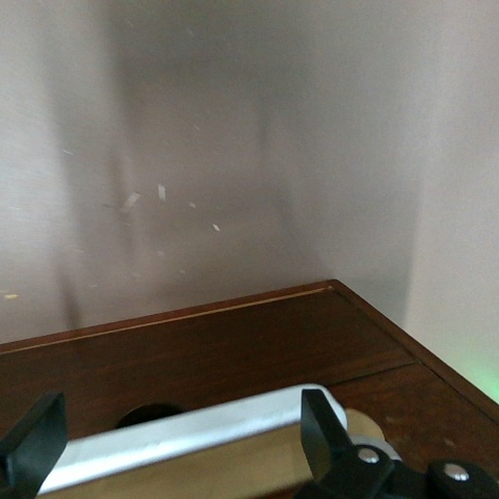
Q: how far are the fingertips from the handle located at (185,442)?
1) 5cm
2) 12cm
3) 8cm
4) 3cm
4
